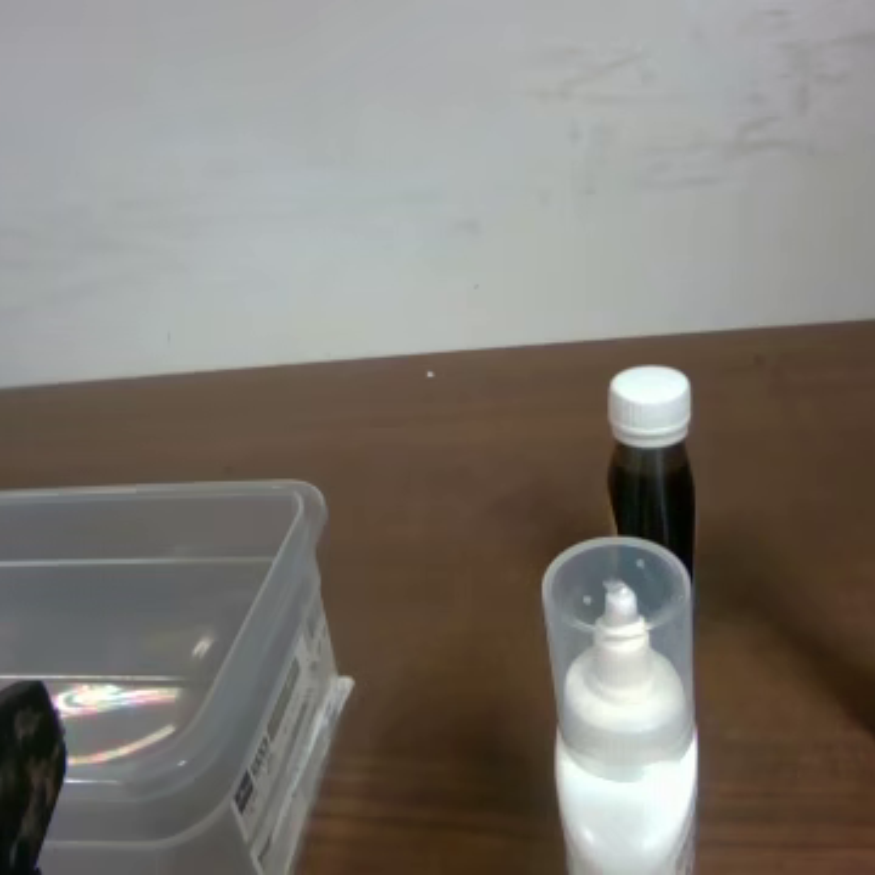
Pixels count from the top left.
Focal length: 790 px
Query: If the white bottle at [618, 582] and the white cap at [650, 390] were slid sideways until both sat on one line of sight from the camera, which would be hidden behind the other, the white cap at [650, 390] or the white bottle at [618, 582]?
Result: the white cap
Query: Suppose the white bottle at [618, 582] and the small bottle at [650, 477] traded spots. Would the white bottle at [618, 582] then be nearer the camera than the small bottle at [650, 477]?
Result: no
Query: If the wrist turned the camera away from the small bottle at [650, 477], would it be turning right or left?
Result: left
